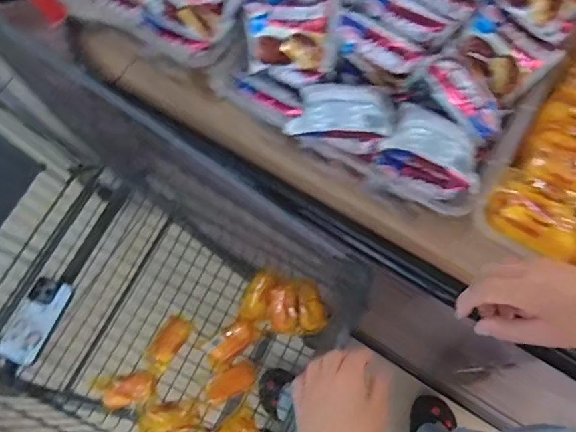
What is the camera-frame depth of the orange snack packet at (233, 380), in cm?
79.4
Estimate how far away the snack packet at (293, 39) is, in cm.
50.3
